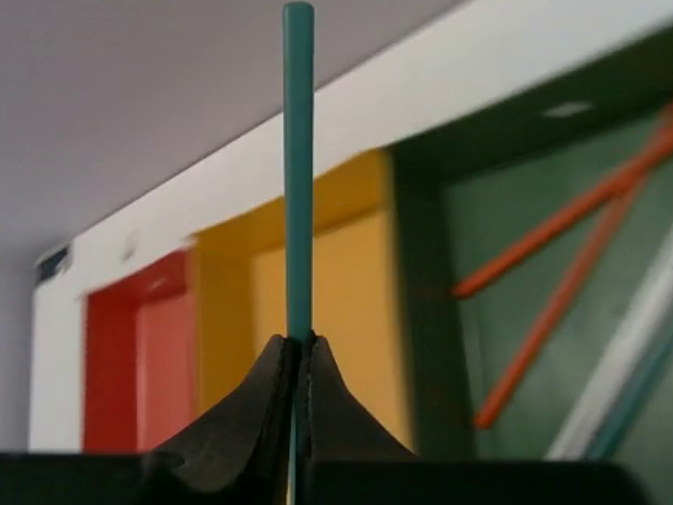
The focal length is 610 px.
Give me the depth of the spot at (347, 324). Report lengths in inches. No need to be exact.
16 in, roughly.
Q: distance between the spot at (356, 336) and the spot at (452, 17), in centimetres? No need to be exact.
roughly 21 cm
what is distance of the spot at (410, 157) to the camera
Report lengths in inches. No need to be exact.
Maybe 13 in.
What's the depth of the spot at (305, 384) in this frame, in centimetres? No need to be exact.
11 cm or so.
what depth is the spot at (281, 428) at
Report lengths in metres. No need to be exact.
Maybe 0.09 m.
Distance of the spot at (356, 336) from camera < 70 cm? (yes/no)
yes
